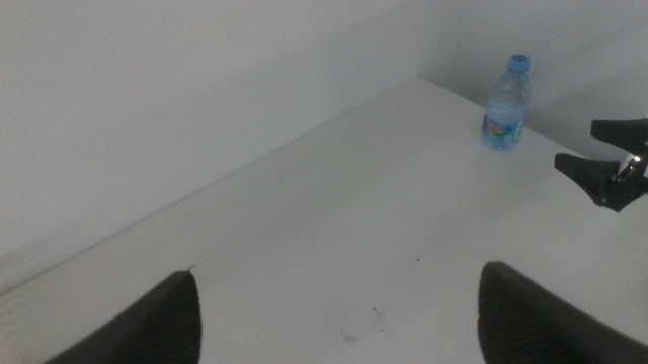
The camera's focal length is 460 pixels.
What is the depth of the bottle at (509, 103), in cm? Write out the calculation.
Actual size ≈ 15.8 cm
Edge pixels: (494, 148), (526, 55)
Size in the image = √((526 − 494)² + (148 − 55)²) = 98 px
Depth = focal length × actual size / size in the image = 460 × 15.8 / 98 = 74.2 cm
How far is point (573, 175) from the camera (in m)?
0.511
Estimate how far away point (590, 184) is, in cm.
49.2
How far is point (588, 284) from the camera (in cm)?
58.7
